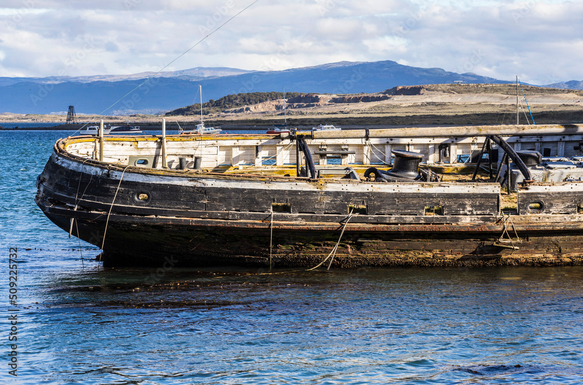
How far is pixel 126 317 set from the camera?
31.2 ft

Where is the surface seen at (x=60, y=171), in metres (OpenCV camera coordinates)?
(-5.19, -0.47, 11.84)

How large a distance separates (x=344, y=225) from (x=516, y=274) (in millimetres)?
4192

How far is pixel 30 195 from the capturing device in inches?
1046

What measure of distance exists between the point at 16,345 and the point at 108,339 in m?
1.46

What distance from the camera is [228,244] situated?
11477mm

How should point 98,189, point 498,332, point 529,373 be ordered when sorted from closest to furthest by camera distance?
1. point 529,373
2. point 498,332
3. point 98,189

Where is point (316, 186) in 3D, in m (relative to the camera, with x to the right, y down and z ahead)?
(0.53, -0.14, 11.15)

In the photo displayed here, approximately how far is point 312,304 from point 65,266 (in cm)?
698

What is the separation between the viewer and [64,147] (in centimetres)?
1304

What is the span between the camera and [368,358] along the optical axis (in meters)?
7.95

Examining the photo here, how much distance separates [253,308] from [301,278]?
6.16ft

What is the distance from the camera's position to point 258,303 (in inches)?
400

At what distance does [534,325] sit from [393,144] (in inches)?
320

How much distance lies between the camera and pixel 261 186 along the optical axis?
1105 centimetres

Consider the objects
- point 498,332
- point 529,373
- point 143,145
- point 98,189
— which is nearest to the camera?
point 529,373

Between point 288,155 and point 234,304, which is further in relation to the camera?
point 288,155

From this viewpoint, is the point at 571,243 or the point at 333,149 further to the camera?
the point at 333,149

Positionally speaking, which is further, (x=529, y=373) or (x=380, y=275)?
(x=380, y=275)

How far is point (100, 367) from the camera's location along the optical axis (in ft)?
25.2

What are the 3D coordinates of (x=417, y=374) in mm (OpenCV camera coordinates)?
(1792, 2595, 7500)

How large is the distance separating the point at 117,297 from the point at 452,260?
727cm

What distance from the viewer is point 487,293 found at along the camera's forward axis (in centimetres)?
1078
